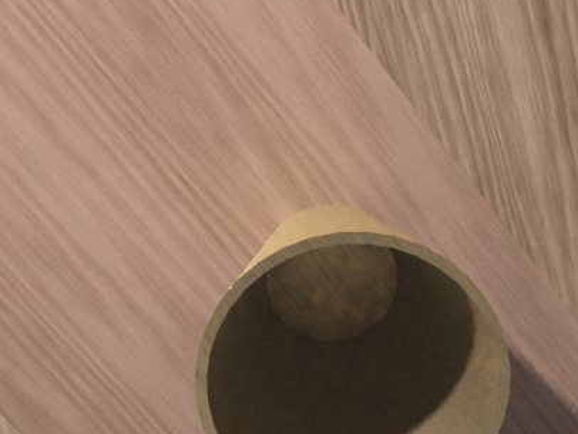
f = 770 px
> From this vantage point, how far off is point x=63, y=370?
Around 30.4cm
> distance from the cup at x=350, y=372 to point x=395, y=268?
Around 4.5cm
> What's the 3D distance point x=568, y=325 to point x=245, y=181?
Around 13.9cm
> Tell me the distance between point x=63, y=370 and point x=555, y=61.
Around 22.2cm
